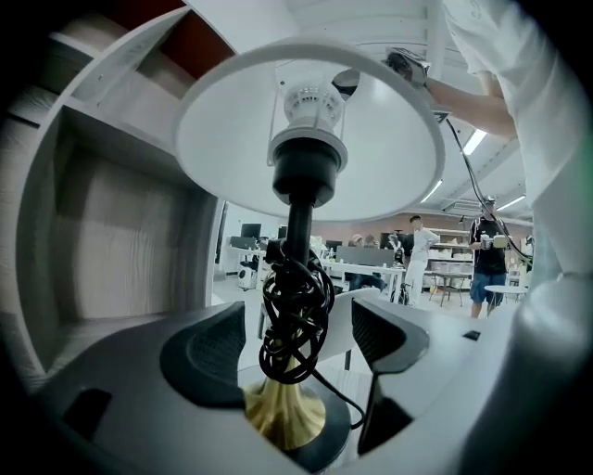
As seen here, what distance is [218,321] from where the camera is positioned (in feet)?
0.216

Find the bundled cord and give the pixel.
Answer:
(295, 307)

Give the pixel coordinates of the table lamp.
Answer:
(301,181)
